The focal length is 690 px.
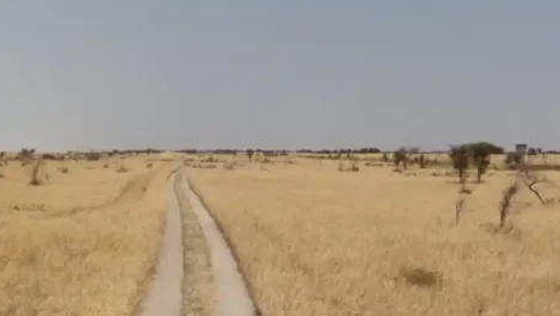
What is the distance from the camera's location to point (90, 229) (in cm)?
2633

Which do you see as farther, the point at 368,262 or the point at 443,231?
the point at 443,231

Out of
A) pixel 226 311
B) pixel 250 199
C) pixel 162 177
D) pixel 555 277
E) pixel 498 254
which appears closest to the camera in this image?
pixel 226 311

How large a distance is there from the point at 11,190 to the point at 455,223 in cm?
3568

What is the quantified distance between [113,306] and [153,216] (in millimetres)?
19307

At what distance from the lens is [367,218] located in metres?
35.1

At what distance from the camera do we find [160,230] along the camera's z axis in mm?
28620

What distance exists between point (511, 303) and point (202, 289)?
7276mm

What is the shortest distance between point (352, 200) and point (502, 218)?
17.2 meters

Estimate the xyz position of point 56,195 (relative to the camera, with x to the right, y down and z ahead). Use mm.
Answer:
(-16168, 2704, 49085)

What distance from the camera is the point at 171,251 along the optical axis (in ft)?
78.4

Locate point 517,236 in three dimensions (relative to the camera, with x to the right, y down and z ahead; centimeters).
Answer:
(975, 319, 2952)

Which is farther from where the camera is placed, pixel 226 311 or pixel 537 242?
pixel 537 242

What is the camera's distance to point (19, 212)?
117ft

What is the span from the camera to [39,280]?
16.7 m

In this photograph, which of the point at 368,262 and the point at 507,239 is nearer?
the point at 368,262

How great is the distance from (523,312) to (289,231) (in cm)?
1310

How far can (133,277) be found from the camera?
17818 millimetres

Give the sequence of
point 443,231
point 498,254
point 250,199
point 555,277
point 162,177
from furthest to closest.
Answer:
1. point 162,177
2. point 250,199
3. point 443,231
4. point 498,254
5. point 555,277

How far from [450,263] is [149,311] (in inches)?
412

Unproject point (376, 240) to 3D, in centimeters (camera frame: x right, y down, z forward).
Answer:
(357, 303, 2637)

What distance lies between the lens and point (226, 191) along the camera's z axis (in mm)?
54377

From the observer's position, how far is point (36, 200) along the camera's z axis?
44.6 meters
